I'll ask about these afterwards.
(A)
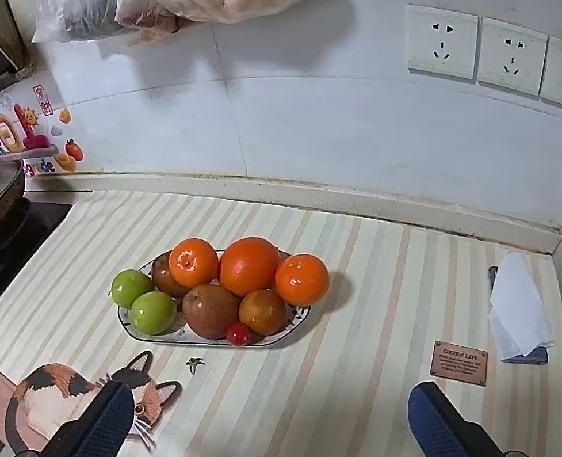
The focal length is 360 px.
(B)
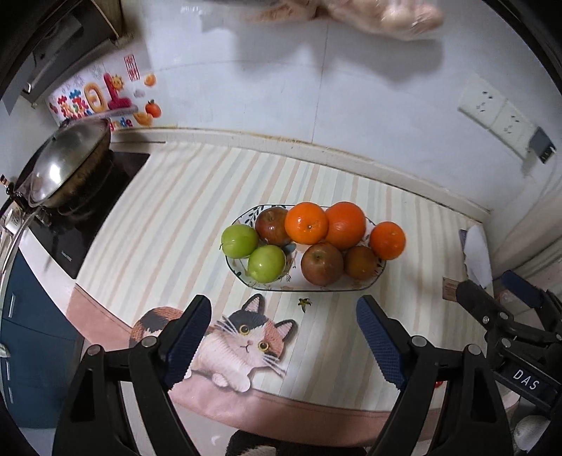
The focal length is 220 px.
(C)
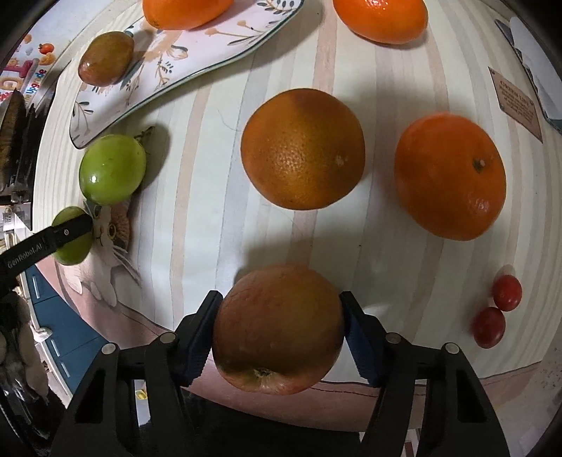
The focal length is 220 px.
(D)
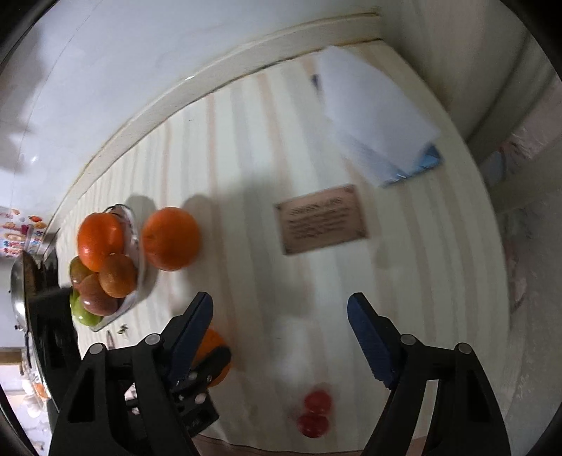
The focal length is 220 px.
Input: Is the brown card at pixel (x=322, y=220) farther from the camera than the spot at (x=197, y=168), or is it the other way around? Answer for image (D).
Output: The spot at (x=197, y=168)
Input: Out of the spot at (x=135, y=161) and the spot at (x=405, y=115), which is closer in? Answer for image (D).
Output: The spot at (x=405, y=115)
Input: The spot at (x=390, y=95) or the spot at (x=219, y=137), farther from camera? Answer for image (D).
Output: The spot at (x=219, y=137)
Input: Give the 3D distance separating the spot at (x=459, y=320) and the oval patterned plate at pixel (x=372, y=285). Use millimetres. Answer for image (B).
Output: 239 millimeters
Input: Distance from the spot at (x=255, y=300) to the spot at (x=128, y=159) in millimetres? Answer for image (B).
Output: 561 millimeters
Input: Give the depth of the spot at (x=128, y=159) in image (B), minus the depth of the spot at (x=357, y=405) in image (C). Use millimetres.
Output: 363 millimeters
